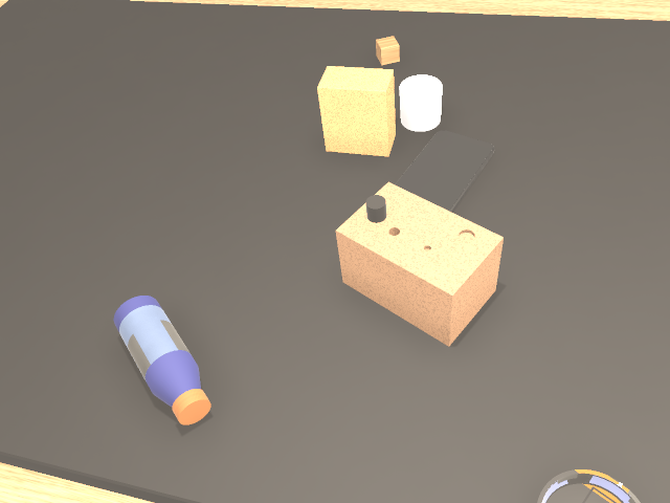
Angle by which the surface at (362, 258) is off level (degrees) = 90
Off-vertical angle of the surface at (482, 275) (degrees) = 0
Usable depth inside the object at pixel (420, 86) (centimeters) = 4.2
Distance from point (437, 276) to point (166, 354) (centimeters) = 24.6
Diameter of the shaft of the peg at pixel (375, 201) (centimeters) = 1.9
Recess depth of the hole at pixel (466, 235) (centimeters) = 0.4
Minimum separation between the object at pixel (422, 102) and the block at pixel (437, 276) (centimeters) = 18.0
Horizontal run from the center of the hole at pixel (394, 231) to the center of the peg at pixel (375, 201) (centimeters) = 2.7
